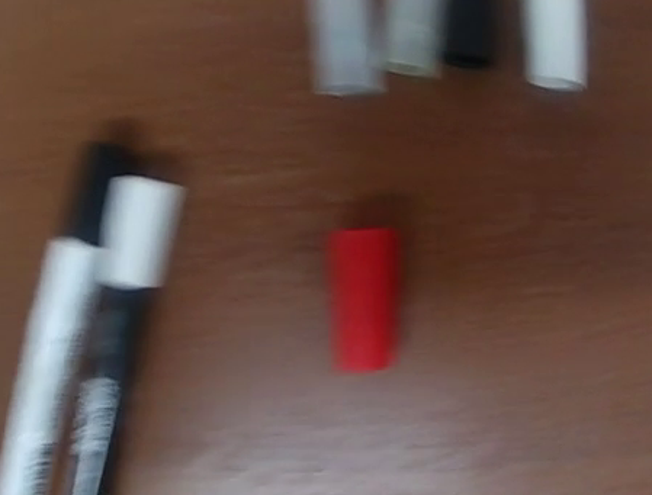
From the camera, how far is the spot at pixel <96, 463> (cm)? Number only. 18.3
Where along the depth axis is the spot at pixel <23, 108>, counting from the camera (cm)? Number only. 19.5
Work out how far the spot at pixel <432, 484> is from the camera's viewpoint. [cm] Number only. 17.6
